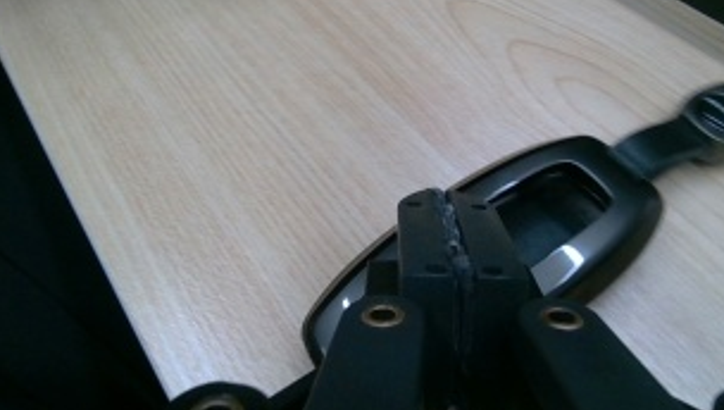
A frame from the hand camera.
Guess how far the surface at 608,110 is from the lens. Measure in cm. 14.8 centimeters
Can you see whether the surface at 710,287 or the surface at 334,163 is farther from the camera? The surface at 334,163
Who's farther from the camera here, the surface at 470,220 or the surface at 213,189? The surface at 213,189
Depth to the surface at 668,36, please. Measure in cm. 16.0 centimeters
What's the as-the-crow-flies distance from the surface at 334,163 to the surface at 710,287 in cm? 10.2 centimeters
distance camera the surface at 539,356
Measure in cm. 6.4 centimeters
Can you estimate how far the surface at 213,189 is from the surface at 470,220 in cm? 8.6 centimeters
